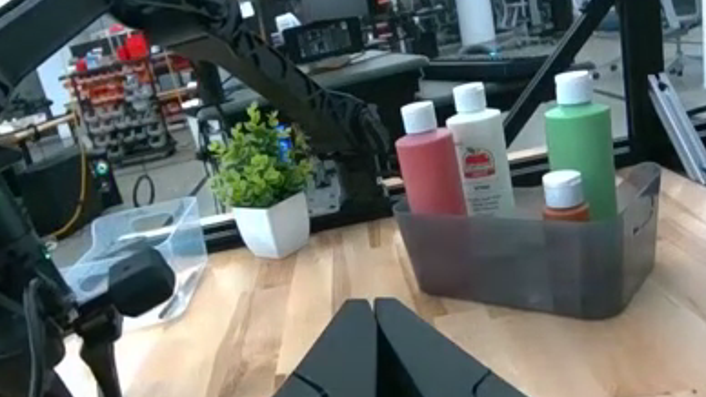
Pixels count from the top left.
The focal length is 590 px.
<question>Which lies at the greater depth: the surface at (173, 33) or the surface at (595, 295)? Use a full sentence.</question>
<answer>Of the pair the surface at (173, 33) and the surface at (595, 295), the one farther out is the surface at (173, 33).</answer>
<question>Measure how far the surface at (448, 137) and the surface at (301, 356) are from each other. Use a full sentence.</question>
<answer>In the real scene, the surface at (448, 137) and the surface at (301, 356) are separated by 22.3 cm, point to point.</answer>
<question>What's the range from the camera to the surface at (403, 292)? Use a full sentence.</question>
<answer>Judging by eye, the surface at (403, 292) is 55.7 cm from the camera.</answer>
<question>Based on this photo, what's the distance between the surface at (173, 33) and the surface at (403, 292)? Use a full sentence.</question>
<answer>The direct distance between the surface at (173, 33) and the surface at (403, 292) works out to 31.8 cm.</answer>
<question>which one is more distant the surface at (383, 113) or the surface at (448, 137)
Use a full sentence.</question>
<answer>Seen from the camera, of the surface at (383, 113) and the surface at (448, 137) the further one is the surface at (383, 113).</answer>
